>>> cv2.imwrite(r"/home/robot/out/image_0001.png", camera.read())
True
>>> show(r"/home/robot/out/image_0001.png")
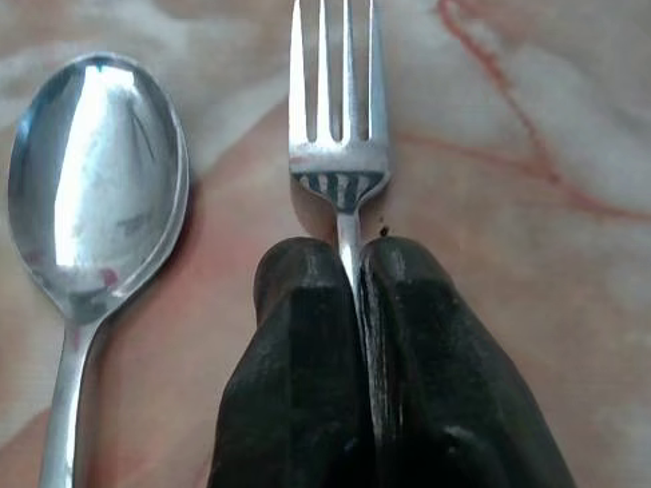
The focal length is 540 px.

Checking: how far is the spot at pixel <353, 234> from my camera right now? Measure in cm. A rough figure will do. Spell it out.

Eleven centimetres.

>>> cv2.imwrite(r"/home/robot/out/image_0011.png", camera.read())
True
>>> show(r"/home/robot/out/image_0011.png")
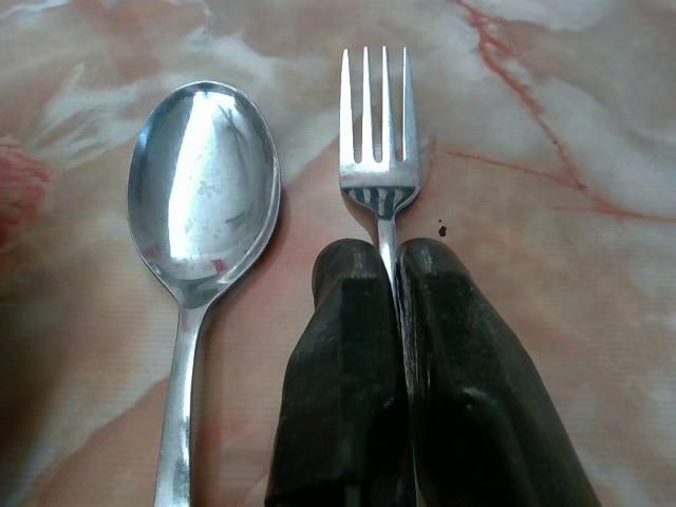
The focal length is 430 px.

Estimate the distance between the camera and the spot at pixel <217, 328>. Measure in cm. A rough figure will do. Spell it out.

Ten centimetres.

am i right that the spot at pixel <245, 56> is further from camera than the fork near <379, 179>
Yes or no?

Yes.

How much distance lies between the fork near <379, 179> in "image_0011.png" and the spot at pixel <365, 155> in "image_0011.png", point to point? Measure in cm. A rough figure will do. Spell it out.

One centimetre.

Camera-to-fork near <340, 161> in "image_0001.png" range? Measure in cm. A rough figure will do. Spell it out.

Twelve centimetres.

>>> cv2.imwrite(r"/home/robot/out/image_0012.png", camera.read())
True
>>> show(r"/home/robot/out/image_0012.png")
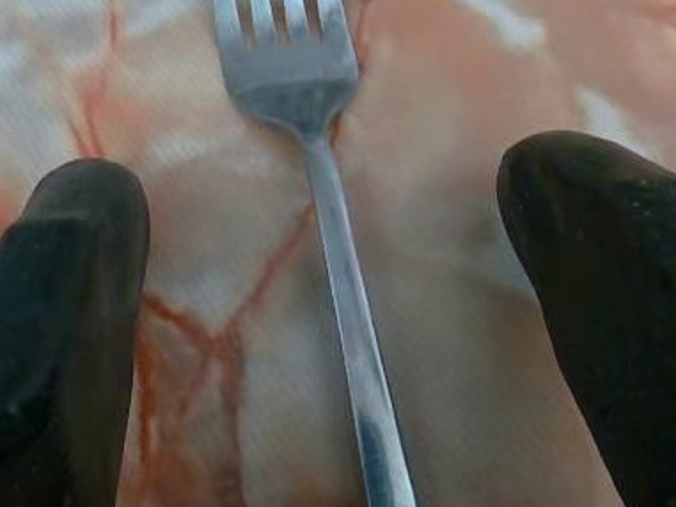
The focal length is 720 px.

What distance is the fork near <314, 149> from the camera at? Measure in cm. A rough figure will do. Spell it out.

Twelve centimetres.

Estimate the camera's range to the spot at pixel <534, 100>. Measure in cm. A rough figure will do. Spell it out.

Fourteen centimetres.

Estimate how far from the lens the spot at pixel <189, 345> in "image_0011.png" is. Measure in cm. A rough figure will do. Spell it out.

Nine centimetres.

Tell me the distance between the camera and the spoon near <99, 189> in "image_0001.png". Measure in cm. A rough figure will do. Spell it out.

Ten centimetres.

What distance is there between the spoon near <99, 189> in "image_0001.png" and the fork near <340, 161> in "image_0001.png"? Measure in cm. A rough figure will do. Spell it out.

Five centimetres.

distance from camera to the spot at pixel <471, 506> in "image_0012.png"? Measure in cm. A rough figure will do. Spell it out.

Ten centimetres.

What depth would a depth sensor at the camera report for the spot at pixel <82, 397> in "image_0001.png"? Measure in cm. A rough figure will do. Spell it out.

Ten centimetres.

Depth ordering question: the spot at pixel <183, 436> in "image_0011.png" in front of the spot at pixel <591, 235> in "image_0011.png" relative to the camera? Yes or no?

Yes.

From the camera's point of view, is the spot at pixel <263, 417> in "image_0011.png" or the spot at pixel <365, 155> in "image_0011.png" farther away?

The spot at pixel <365, 155> in "image_0011.png".

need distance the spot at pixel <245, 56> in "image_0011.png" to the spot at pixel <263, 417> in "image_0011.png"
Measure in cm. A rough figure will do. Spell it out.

Twelve centimetres.

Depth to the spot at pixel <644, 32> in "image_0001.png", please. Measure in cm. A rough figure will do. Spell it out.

Fifteen centimetres.

